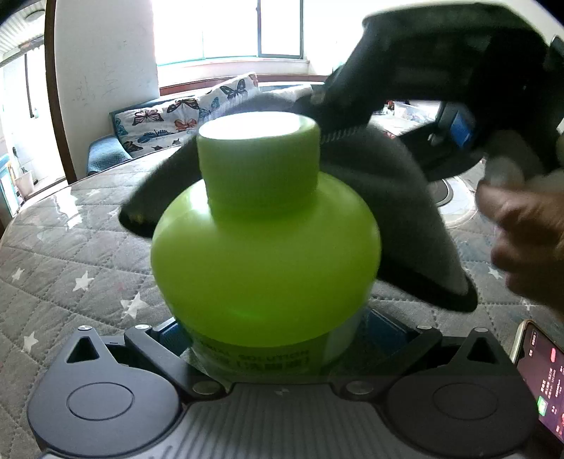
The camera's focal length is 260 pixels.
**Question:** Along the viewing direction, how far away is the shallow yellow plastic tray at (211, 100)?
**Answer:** No shallow yellow plastic tray in view, so I can't say.

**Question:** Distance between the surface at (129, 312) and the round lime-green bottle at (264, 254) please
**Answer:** approx. 15.3 centimeters

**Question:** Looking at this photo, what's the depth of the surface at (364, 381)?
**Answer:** approx. 6.2 centimeters

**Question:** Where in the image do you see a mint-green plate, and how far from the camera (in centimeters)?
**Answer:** I'd need a view that shows the mint-green plate, and this one doesn't.

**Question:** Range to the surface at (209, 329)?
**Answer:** approx. 6.9 centimeters

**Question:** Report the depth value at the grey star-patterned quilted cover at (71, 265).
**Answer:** approx. 20.3 centimeters

